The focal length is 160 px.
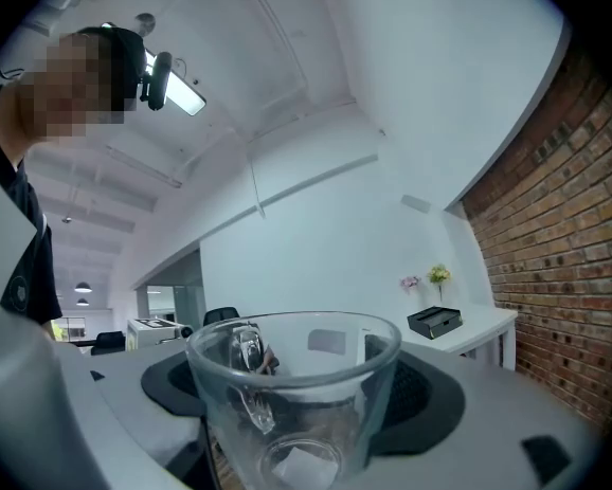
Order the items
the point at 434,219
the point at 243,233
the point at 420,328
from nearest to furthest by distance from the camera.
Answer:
the point at 420,328
the point at 434,219
the point at 243,233

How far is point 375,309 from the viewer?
1103 millimetres

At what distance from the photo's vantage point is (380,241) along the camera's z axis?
3.936ft

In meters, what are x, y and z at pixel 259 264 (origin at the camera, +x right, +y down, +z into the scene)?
(-0.443, 0.182, 1.488)

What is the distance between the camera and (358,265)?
121.5cm

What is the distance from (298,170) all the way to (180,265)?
271.0 cm

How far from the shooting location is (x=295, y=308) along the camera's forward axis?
1.290 m

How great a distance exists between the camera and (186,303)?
3787 mm

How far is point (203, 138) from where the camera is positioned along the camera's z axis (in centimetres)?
177.2

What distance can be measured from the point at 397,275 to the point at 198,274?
3853 mm

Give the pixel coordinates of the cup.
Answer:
(294, 405)

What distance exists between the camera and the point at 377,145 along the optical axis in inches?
51.62

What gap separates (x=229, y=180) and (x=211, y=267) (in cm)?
109.7

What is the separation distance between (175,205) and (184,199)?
11.69 inches

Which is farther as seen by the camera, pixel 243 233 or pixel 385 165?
pixel 243 233

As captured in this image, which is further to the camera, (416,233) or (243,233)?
(243,233)

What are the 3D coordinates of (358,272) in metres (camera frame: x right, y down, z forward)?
(0.408, 0.211, 1.203)

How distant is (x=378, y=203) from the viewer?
1266mm
